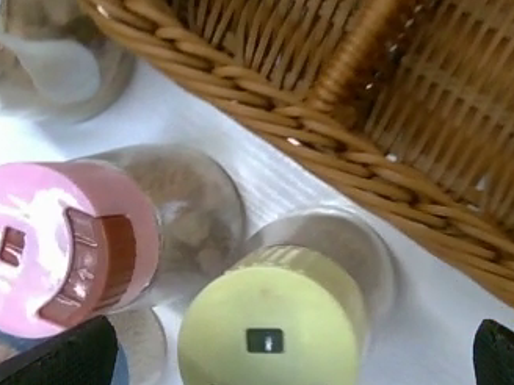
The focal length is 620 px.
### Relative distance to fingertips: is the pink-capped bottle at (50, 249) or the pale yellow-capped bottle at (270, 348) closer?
The pale yellow-capped bottle.

